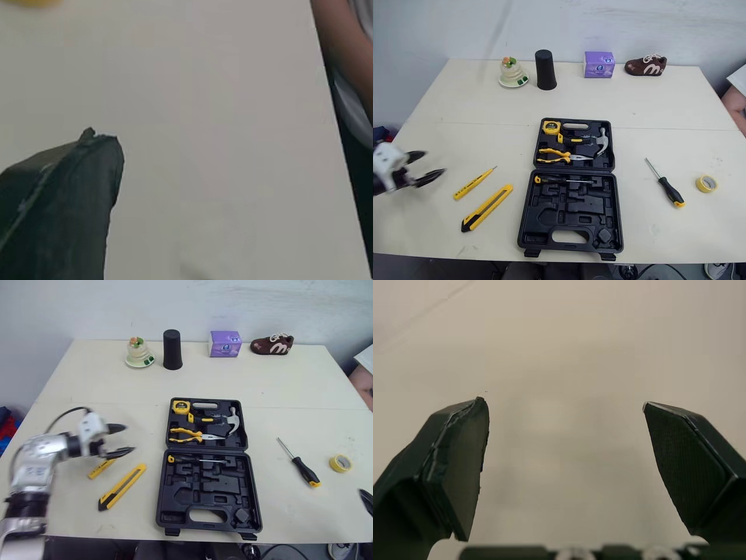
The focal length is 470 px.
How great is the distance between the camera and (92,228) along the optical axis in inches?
3.50

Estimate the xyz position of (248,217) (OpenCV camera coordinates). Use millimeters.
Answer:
(32, 39, 240)

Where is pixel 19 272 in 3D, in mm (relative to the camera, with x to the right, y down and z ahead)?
(-21, 17, 65)

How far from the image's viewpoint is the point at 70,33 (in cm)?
24.5

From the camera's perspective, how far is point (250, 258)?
0.227m

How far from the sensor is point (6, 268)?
63mm

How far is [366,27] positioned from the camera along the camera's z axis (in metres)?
0.606

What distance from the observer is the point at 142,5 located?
0.939 feet

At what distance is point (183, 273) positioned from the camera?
8.12 inches

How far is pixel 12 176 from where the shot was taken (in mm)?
75

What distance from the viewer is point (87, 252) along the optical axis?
86 mm
